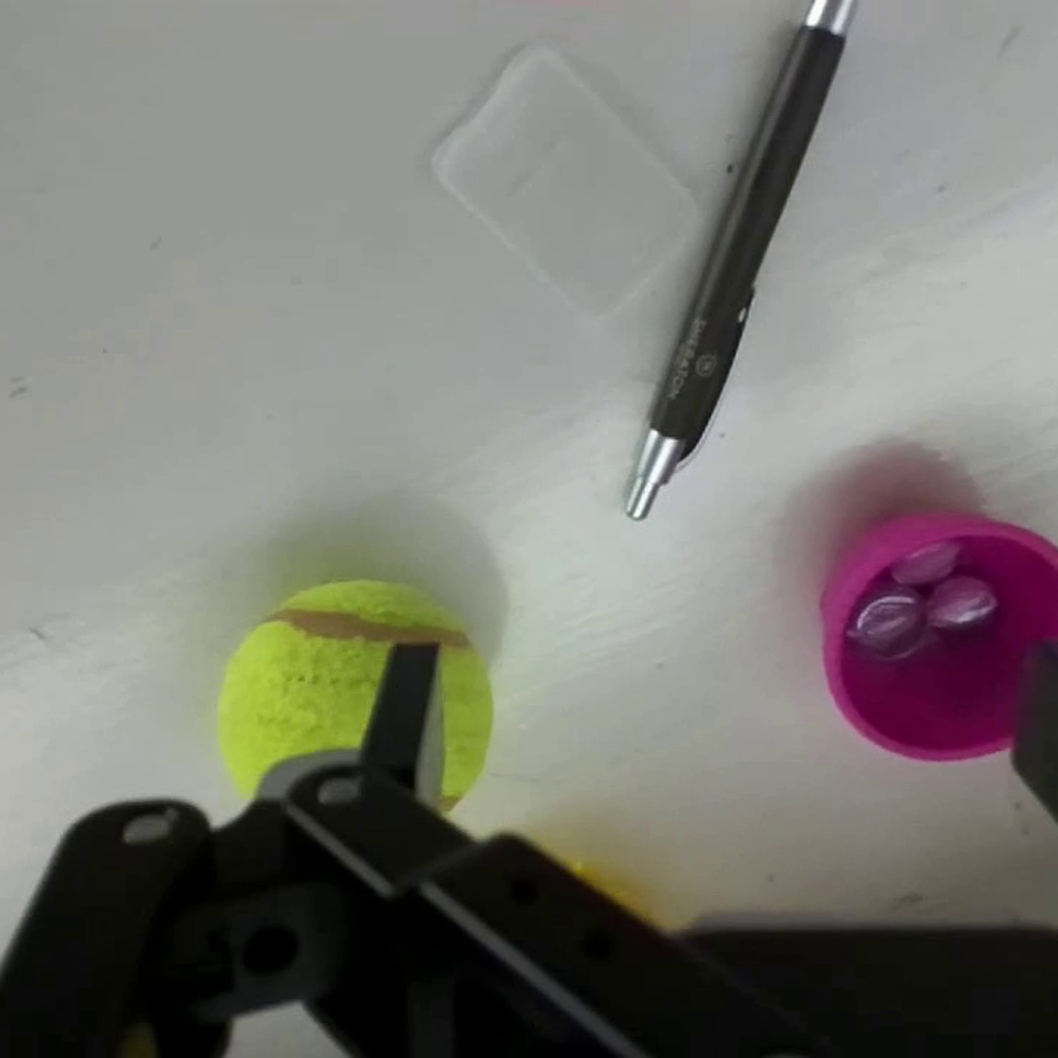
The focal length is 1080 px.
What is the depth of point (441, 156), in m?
0.238
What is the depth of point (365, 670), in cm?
22.7
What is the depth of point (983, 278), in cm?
24.5
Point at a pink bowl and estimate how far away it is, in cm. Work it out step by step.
Pixel: (927, 703)
Opposite edges: (860, 730), (1023, 530)
Size in pixels = √((1023 − 860)² + (730 − 530)²) = 258 px
Real size ≈ 5.8 cm
Depth = focal length × real size / size in pixels = 1080 × 5.8 / 258 = 24.3 cm
